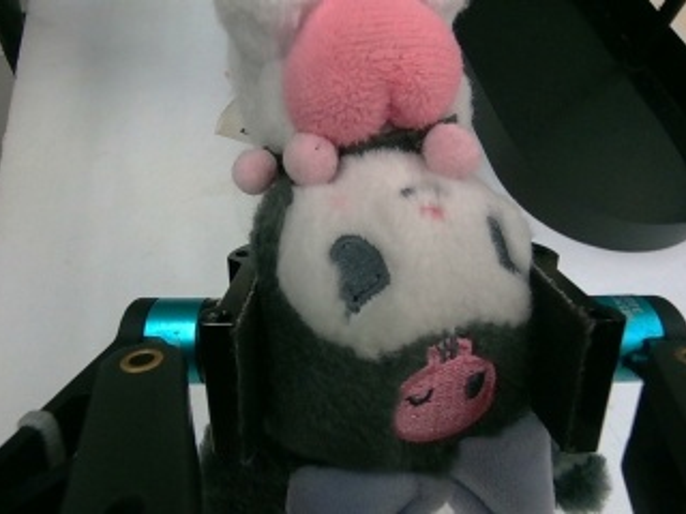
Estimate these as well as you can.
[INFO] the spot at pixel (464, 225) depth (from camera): 65 mm
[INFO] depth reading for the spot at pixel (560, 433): 69 mm
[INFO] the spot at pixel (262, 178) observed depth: 76 mm
